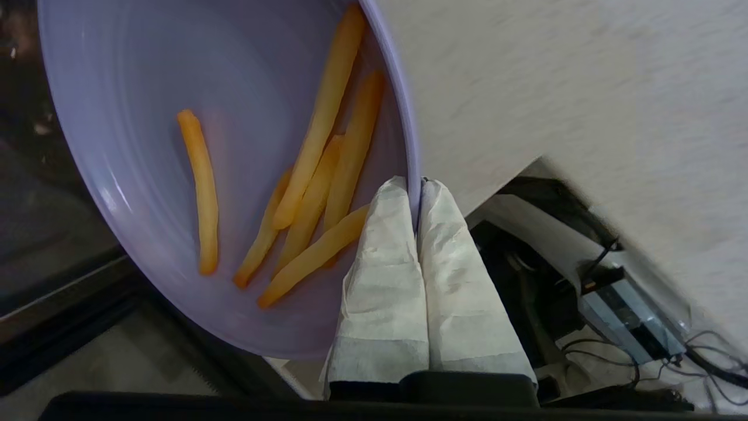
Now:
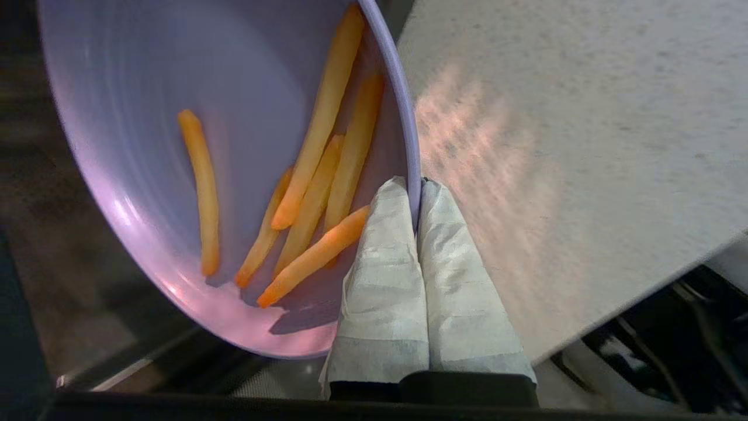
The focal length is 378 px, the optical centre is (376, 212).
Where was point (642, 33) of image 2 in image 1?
hidden
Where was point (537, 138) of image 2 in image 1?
hidden
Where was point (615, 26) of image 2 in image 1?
hidden
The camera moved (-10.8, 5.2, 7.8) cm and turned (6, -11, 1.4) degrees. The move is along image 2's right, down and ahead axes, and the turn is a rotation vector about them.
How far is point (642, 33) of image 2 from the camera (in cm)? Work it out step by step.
Same point in image 1: hidden, so can't triangulate
Estimated depth ≈ 22.1 cm
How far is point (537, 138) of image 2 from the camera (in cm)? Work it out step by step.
Same point in image 1: hidden, so can't triangulate
Estimated depth ≈ 27.8 cm
